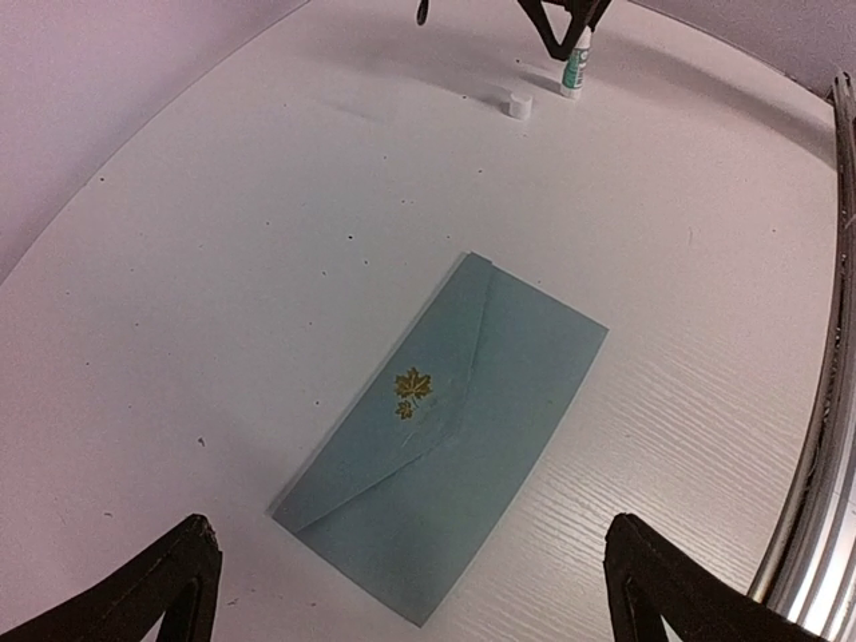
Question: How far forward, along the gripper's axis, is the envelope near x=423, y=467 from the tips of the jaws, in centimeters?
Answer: 13.3 cm

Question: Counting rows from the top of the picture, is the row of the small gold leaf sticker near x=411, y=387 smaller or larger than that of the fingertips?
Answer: Smaller

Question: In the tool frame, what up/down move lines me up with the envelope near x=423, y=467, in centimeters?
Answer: Down 10.5 cm

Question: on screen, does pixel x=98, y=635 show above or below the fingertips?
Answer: Below

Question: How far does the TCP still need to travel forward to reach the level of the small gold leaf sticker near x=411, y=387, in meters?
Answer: 0.172 m

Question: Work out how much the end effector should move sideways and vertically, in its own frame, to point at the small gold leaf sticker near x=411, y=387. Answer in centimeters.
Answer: Left 0.3 cm, down 7.4 cm

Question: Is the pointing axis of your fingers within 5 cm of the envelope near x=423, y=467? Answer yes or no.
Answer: No

